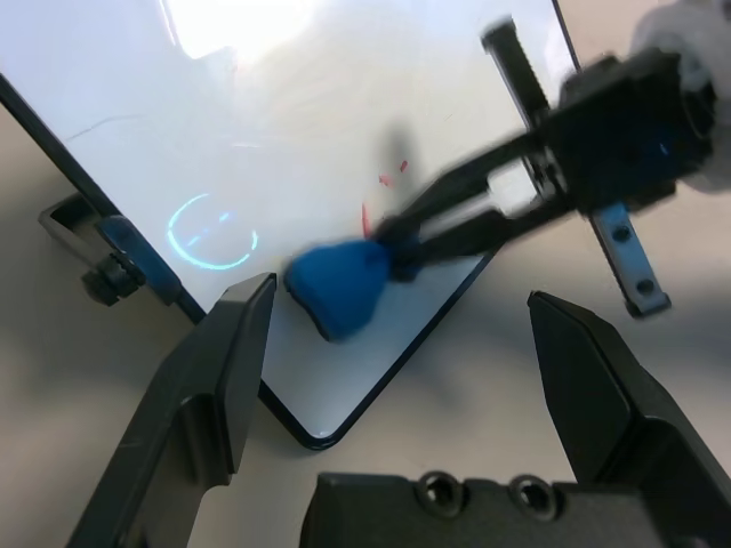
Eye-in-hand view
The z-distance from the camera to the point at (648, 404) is 8 cm.
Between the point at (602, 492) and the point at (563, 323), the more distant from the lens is the point at (563, 323).
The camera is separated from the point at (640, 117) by 15 cm.
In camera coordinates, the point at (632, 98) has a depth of 15 cm.
